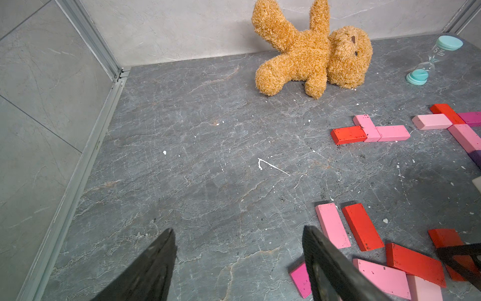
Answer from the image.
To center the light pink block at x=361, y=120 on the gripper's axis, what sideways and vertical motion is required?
26.2 centimetres to the right and 3.3 centimetres down

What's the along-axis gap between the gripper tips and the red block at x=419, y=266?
6.8 centimetres

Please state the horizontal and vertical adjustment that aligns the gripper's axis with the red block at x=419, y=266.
23.9 centimetres to the right and 14.9 centimetres down

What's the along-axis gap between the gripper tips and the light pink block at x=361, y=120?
28.1 centimetres

